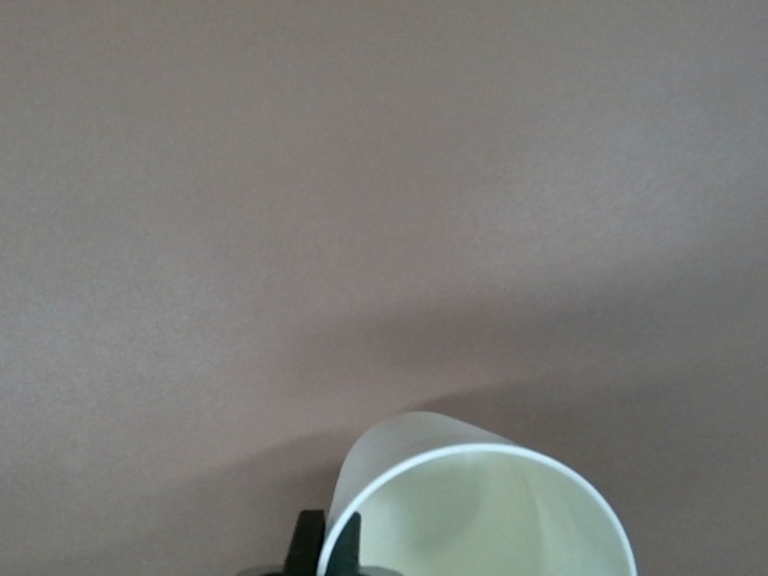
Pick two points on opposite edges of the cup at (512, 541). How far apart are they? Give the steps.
True size ≈ 7.6 cm
Edges: (328, 535), (629, 545)
Size in pixels = √((629 − 328)² + (545 − 535)²) = 301 px
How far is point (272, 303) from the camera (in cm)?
24.8
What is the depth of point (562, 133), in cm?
25.5
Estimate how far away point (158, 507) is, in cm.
24.7
